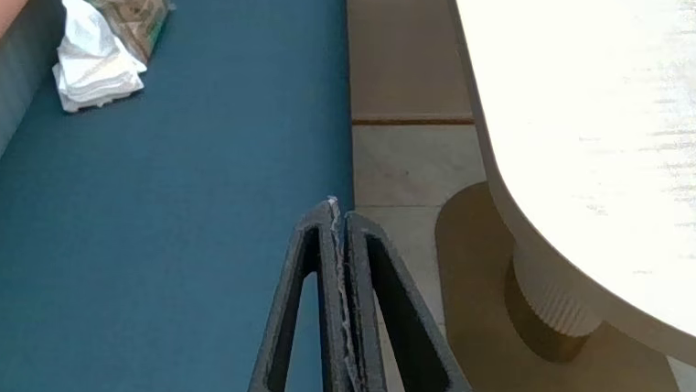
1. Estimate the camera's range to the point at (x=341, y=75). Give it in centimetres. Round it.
108 centimetres
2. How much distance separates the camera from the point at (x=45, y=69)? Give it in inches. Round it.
41 inches
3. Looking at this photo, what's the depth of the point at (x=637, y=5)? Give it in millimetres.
548 millimetres
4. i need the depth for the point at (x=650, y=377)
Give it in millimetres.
1156 millimetres
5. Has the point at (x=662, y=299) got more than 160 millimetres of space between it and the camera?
yes
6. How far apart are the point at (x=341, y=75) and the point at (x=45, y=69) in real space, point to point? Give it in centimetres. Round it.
53 centimetres
